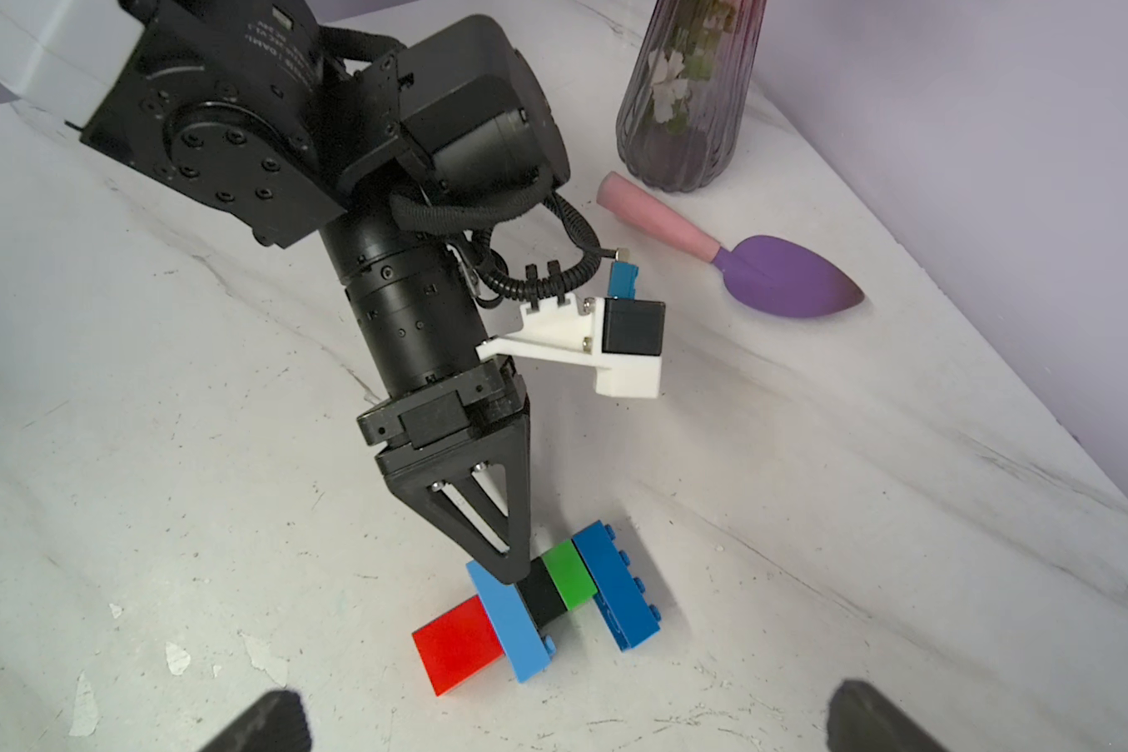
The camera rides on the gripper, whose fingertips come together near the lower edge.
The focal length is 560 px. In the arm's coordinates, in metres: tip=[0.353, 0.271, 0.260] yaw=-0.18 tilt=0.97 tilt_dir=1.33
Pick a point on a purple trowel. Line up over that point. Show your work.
Purple trowel: at (780, 279)
Going straight down, the gripper lands at: (524, 730)
Offset right in the picture ~ 0.186 m
Offset up in the picture ~ 0.287 m
Picture right, in the arm's axes = (cos(yaw), sin(yaw)) = (cos(-0.18), sin(-0.18)) = (0.984, -0.179)
Picture up, in the arm's axes = (-sin(yaw), cos(yaw)) = (0.179, 0.984)
Move = offset right * picture right + offset up * picture up = 0.186 * (0.984, -0.179) + 0.287 * (0.179, 0.984) = (0.234, 0.249) m
Target = tip + move = (0.353, 0.271) + (0.234, 0.249) = (0.587, 0.520) m
Length of the move = sqrt(0.234**2 + 0.249**2) = 0.342 m
Lined up to begin with (within 0.02 m)? 0.342 >= 0.02, so no
